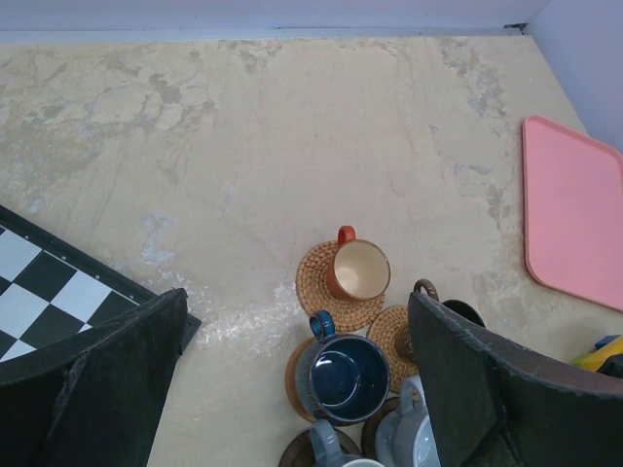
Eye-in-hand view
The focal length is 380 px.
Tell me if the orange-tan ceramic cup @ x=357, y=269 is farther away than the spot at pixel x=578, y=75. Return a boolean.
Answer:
false
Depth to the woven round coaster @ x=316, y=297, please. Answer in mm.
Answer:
approximately 423 mm
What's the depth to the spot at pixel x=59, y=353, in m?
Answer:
approximately 0.083 m
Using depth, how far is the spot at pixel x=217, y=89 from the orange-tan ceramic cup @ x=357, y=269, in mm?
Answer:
approximately 297 mm
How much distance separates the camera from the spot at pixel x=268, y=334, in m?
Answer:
approximately 0.398 m
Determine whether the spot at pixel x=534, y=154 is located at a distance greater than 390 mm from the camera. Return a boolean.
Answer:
true
